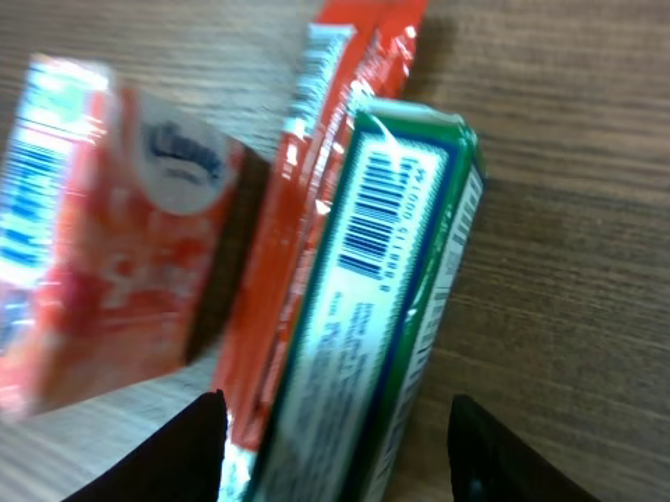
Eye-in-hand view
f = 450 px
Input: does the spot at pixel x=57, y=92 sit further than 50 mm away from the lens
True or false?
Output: True
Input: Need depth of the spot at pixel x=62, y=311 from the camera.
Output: Close to 9.0 cm.
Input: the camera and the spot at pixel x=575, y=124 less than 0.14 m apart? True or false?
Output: True
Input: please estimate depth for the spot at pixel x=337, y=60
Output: It's 11.9 cm away.
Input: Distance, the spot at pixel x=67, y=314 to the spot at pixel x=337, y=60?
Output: Around 8.8 cm.
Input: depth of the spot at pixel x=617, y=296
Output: The spot at pixel x=617, y=296 sits about 10.2 cm away.
